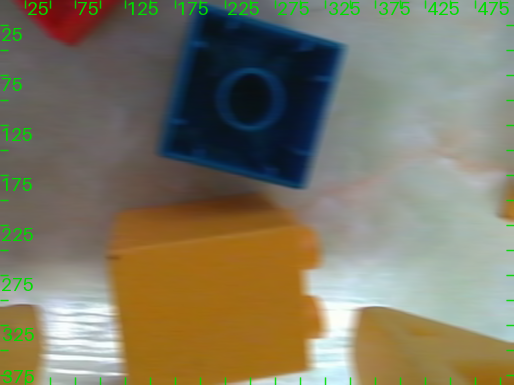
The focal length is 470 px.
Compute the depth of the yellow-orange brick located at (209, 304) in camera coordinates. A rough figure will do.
9 cm.

